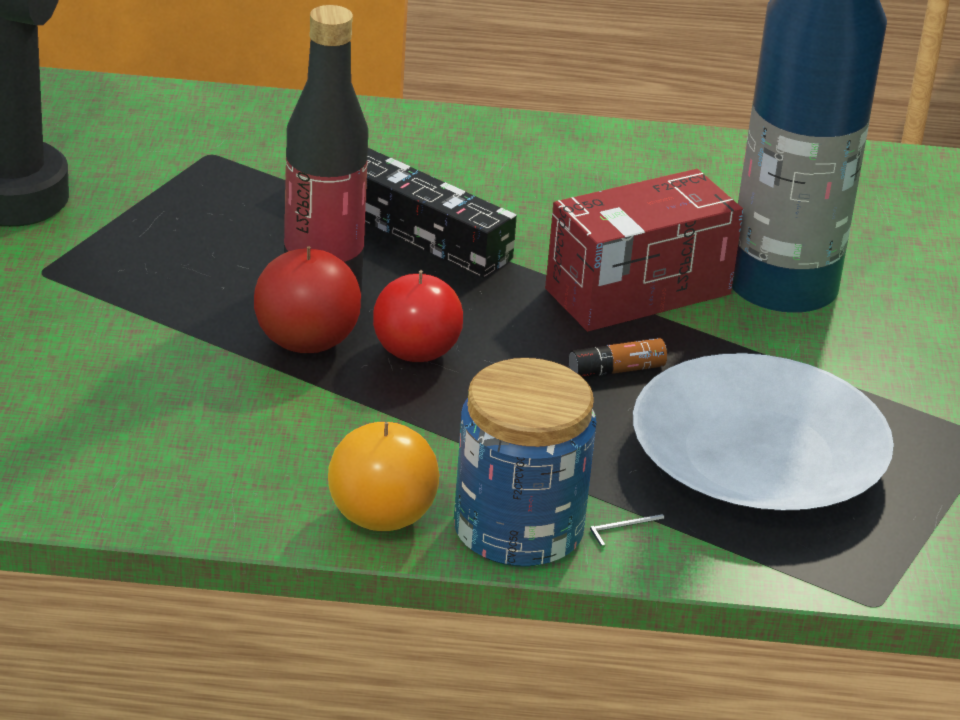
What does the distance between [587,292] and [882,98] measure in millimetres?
1999

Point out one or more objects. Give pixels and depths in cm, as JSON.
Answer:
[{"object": "box", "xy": [438, 216], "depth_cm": 185.4}, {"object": "plate", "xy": [763, 431], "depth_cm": 170.5}]

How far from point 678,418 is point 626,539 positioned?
0.443 feet

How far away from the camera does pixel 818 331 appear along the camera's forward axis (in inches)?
71.78

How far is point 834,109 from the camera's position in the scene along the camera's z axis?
174.1cm

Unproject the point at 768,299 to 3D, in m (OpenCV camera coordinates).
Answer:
(0.222, -0.047, 1.839)

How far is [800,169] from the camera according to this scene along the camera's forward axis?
5.808 feet

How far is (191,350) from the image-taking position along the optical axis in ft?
5.739

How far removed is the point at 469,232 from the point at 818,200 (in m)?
0.267

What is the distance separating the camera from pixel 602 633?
2.620 meters

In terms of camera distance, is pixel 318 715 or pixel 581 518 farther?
pixel 318 715

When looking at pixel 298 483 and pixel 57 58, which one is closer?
pixel 298 483

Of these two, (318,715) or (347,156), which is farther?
(318,715)

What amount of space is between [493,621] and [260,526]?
1.063 meters

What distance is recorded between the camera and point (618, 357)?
5.728ft

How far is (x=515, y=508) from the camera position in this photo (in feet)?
5.043

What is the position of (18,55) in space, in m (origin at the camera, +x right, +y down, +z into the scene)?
(-0.348, -0.230, 1.806)

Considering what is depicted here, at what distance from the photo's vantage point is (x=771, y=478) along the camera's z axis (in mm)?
1660
